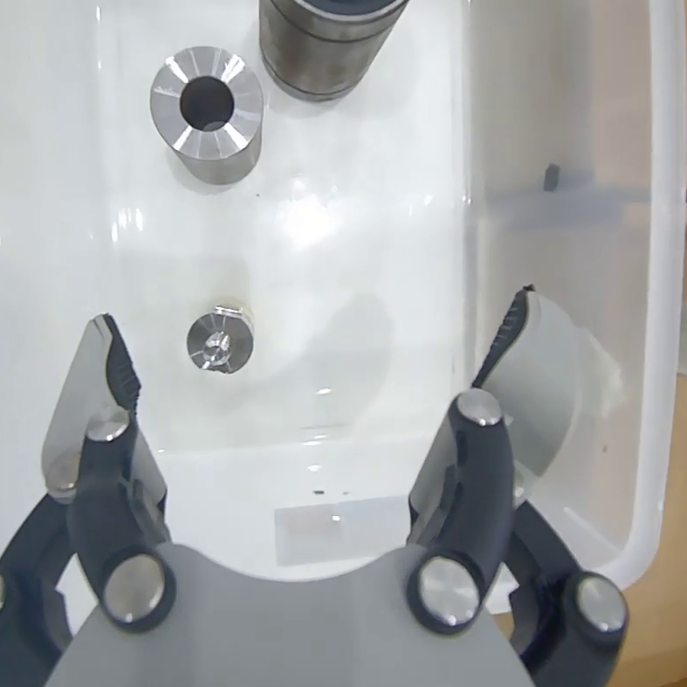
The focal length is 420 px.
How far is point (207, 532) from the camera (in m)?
0.21
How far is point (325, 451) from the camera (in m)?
0.21
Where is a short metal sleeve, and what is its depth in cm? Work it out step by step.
Position in the image: (207, 116)
Opposite edges: (152, 115), (262, 115)
Size in the image = 262 - 152 = 110 px
Physical size ≈ 3.7 cm
Distance from the camera = focal length * physical size / size in the image = 420 * 3.7 / 110 = 14.1 cm
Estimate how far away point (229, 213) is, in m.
0.19
